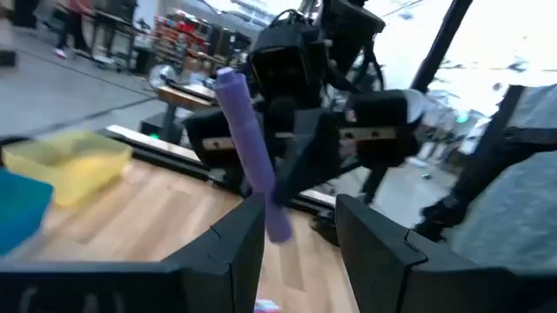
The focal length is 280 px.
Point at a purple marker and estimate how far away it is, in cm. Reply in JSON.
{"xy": [231, 89], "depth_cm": 16.4}
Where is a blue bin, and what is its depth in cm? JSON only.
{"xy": [26, 194], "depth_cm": 41.6}
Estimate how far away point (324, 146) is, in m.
0.228
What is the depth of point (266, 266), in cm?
53.5
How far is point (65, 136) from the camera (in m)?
0.596
